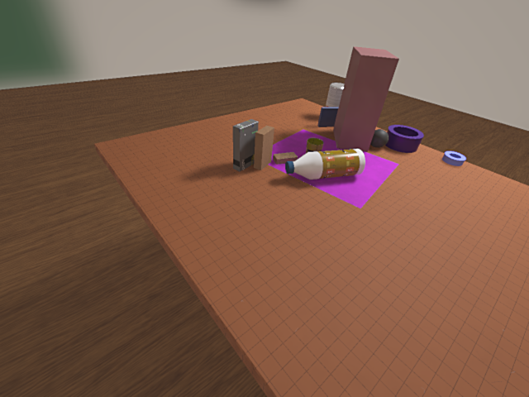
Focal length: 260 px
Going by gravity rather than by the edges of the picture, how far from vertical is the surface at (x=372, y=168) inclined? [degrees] 90°
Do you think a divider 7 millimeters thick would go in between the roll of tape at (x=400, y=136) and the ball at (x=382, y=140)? yep
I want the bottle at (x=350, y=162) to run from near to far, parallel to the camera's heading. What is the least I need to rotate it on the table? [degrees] 72°
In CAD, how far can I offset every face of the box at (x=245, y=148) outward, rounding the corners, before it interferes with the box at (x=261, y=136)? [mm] 9 millimeters
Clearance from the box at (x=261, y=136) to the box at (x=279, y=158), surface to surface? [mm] 9 millimeters
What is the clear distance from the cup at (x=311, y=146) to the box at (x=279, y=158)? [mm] 43 millimeters
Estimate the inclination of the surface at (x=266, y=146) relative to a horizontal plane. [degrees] 90°
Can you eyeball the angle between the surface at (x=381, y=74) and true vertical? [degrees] 0°
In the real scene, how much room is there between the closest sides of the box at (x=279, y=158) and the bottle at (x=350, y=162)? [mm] 45 millimeters
